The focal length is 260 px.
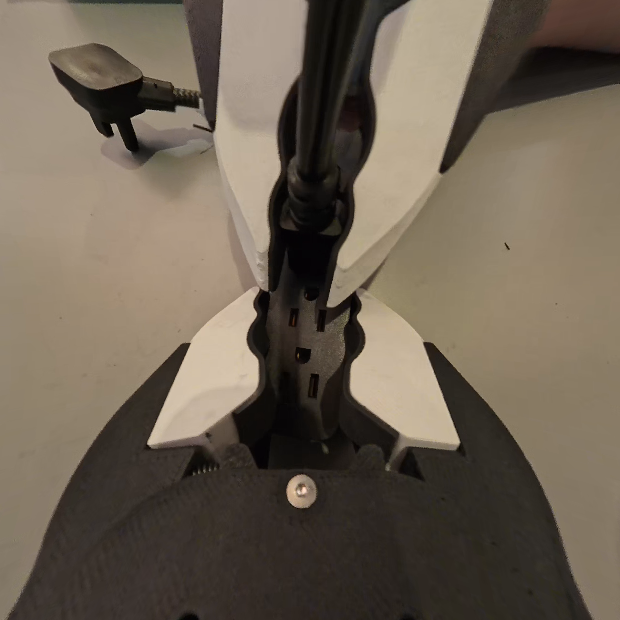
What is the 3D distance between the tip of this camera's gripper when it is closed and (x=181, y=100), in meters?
0.141

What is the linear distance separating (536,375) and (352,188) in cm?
14.2

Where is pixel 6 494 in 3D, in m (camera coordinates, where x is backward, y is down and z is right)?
(-0.125, 0.089, -0.146)

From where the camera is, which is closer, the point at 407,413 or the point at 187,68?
the point at 407,413

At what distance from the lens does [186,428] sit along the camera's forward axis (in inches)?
2.56

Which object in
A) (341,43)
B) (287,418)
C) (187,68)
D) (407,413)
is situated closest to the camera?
(341,43)

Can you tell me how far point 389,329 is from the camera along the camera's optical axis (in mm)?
98

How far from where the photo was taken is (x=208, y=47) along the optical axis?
74mm

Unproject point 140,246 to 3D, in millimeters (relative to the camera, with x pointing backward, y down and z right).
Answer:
(-157, -38, -102)

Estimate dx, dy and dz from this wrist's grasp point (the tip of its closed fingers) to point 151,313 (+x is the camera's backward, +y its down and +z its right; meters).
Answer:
(-0.003, 0.011, -0.089)

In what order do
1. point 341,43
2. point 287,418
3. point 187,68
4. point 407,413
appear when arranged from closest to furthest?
point 341,43 → point 407,413 → point 287,418 → point 187,68

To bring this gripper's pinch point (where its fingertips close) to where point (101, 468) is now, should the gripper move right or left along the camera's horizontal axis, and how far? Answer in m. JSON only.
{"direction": "left", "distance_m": 0.045}

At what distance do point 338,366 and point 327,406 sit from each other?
21 mm

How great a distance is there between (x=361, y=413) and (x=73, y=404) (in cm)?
15.4

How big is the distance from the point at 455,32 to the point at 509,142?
0.151m

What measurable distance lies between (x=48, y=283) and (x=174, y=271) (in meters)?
0.073

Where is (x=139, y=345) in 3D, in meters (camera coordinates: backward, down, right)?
(-0.143, 0.019, -0.093)

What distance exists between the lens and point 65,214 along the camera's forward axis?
162 millimetres

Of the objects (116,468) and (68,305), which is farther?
(68,305)

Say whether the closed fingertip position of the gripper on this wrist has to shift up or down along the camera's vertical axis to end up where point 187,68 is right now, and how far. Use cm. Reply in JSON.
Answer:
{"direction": "up", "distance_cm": 17.0}

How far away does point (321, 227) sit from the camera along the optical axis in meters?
0.091

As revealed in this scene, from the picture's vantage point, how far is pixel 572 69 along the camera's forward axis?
191 millimetres

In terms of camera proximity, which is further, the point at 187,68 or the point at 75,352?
the point at 187,68

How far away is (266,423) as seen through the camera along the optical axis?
3.12 inches

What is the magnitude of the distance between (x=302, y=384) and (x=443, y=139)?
4.46 inches

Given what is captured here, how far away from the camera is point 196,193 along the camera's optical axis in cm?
16.7

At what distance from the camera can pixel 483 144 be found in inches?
6.90
